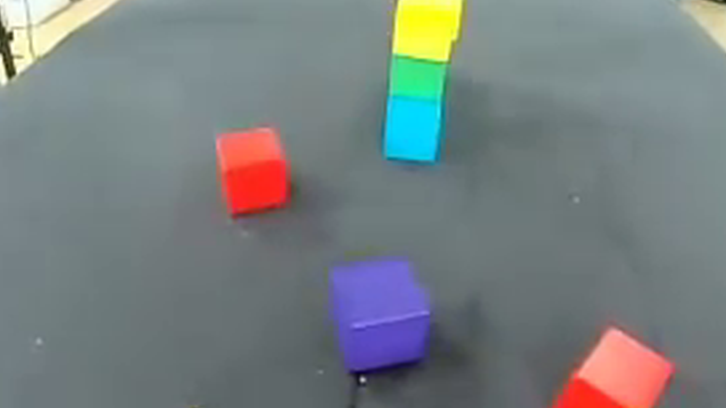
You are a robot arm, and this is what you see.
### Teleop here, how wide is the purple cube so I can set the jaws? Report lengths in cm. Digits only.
3.4

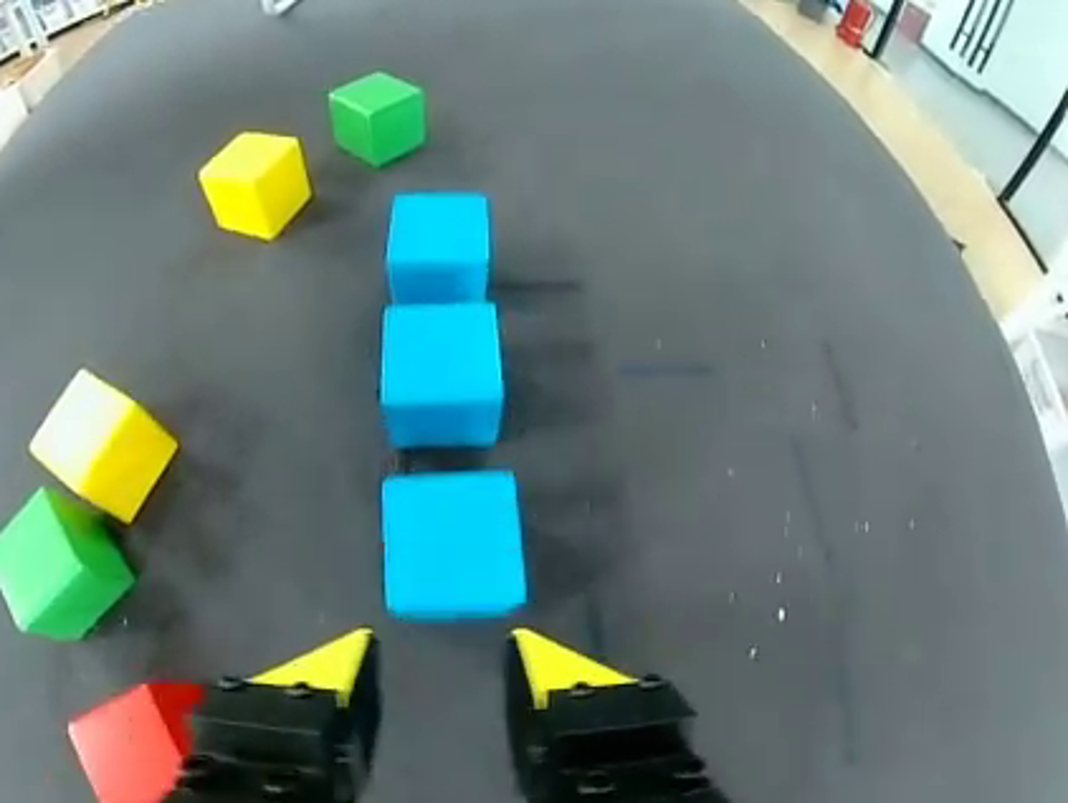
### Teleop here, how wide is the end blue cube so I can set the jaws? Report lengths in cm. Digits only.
3.0

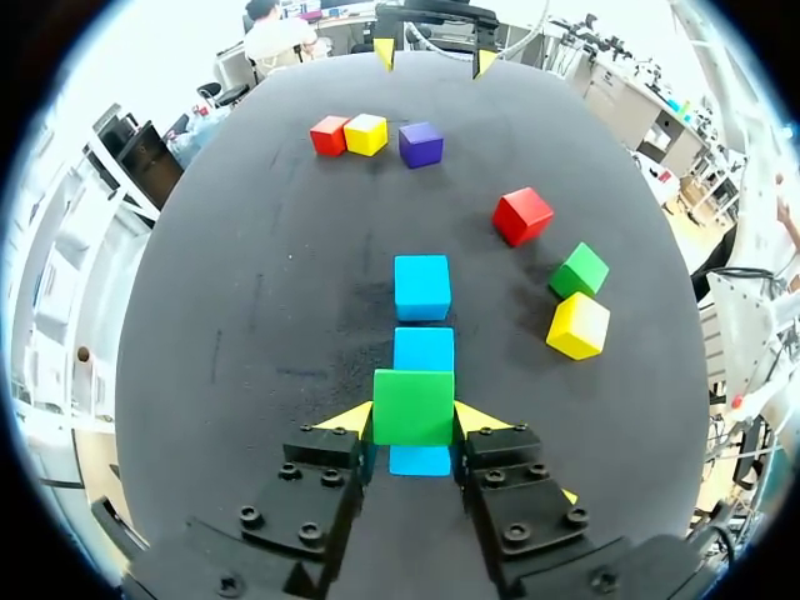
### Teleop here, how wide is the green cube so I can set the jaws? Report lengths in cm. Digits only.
3.1

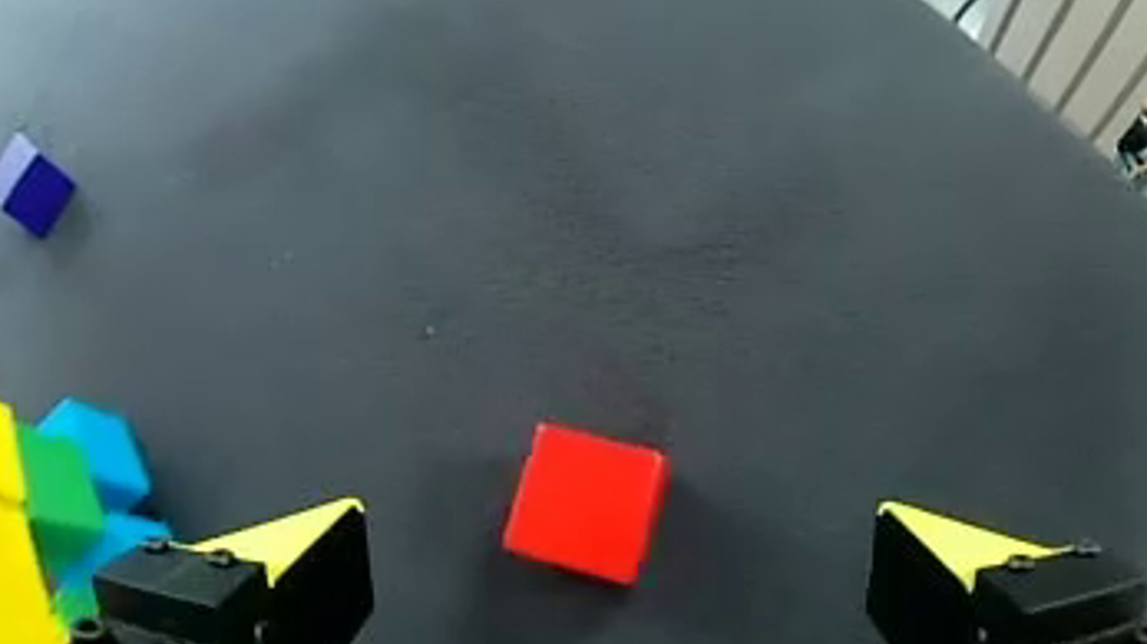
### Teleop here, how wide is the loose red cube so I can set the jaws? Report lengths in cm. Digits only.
3.2

